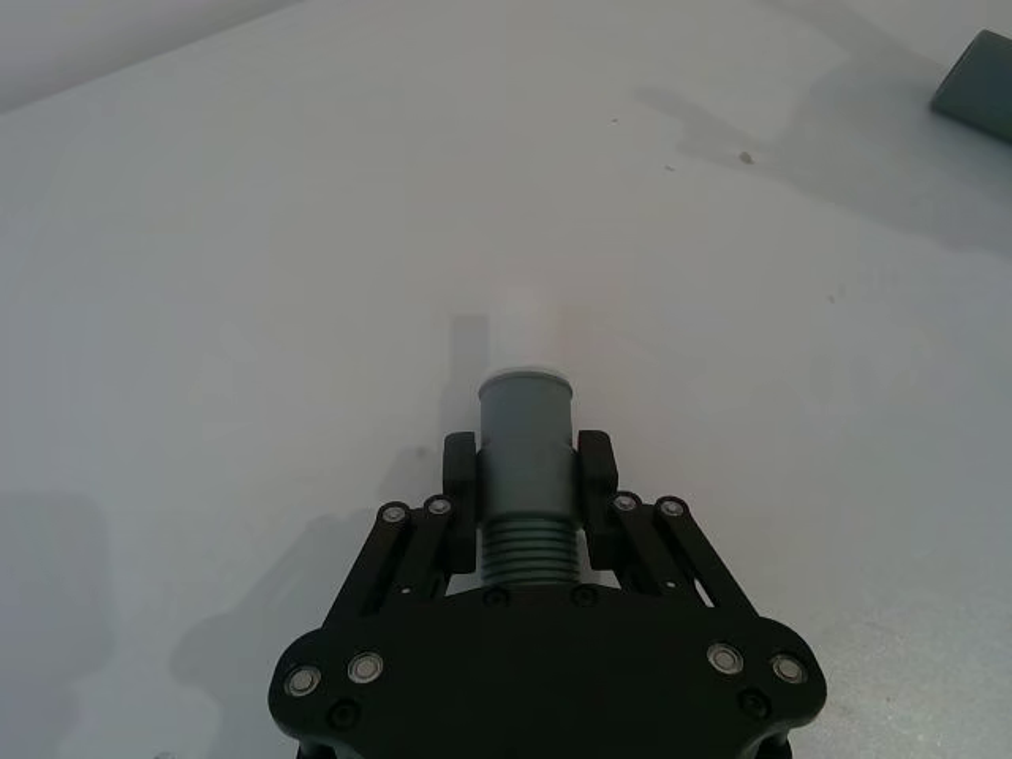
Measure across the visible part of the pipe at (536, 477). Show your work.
Physical span ≈ 2.3 cm
Opposite edges: (482, 478), (574, 477)
Apparent span = √((574 - 482)² + (478 - 477)²) = 92 px
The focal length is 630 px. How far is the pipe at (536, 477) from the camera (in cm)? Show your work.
Depth = focal length × physical span / apparent span = 630 × 2.3 / 92 = 15.8 cm
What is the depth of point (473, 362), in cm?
19.3
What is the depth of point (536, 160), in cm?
22.5
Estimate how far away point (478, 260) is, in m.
0.206
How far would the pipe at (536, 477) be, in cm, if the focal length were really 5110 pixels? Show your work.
Depth = focal length × physical span / apparent span = 5110 × 2.3 / 92 = 127.8 cm
